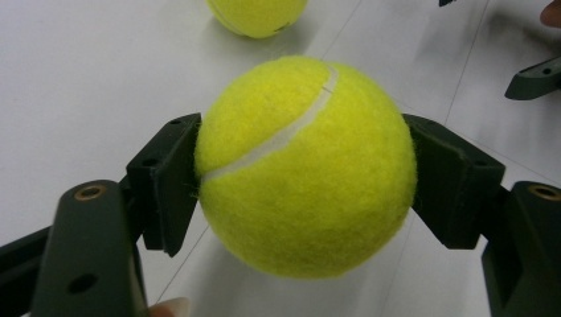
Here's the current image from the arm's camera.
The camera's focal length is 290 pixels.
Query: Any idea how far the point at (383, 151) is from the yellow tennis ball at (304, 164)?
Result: Around 2.2 cm.
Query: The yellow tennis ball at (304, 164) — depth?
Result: I'd estimate 7.3 cm.
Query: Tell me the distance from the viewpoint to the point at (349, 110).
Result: 7.6 cm from the camera.
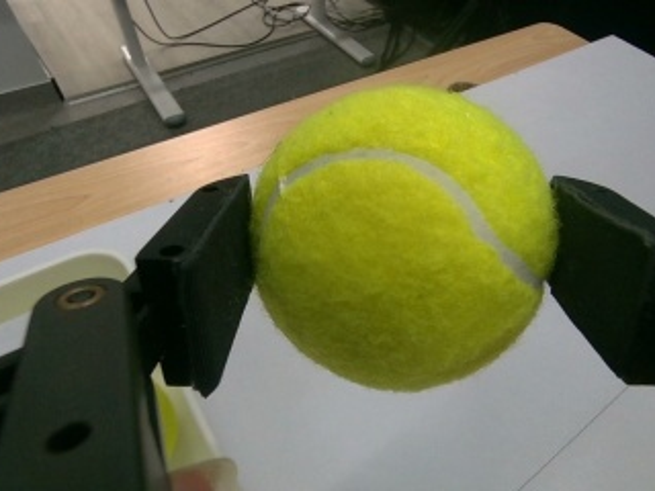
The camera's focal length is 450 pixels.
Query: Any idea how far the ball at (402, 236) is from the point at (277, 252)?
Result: Around 2.8 cm.
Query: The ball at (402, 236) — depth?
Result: I'd estimate 8.4 cm.
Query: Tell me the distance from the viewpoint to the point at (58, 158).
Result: 144.6 cm from the camera.
